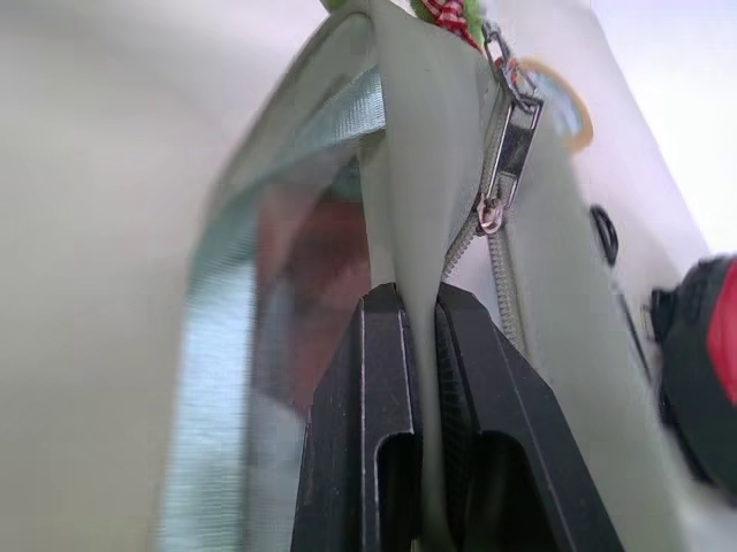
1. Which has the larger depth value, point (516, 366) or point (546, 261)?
Point (546, 261).
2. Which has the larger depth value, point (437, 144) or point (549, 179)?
Point (549, 179).
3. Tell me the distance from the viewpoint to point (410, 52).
~10.6 centimetres.
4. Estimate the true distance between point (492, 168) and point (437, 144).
~2.3 centimetres.
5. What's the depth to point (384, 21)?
~10.7 centimetres.
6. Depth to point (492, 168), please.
~11.5 centimetres.
